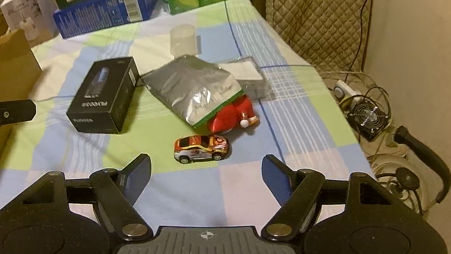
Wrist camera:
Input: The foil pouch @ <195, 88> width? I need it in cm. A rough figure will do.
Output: 8cm.
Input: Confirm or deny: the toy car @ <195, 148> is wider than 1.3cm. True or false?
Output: True.
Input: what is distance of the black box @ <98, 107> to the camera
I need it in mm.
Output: 319mm.
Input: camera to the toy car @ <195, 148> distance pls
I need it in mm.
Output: 278mm.
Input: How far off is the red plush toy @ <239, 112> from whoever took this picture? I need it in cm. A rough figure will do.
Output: 30cm.
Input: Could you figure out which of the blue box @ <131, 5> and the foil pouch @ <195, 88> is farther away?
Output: The blue box.
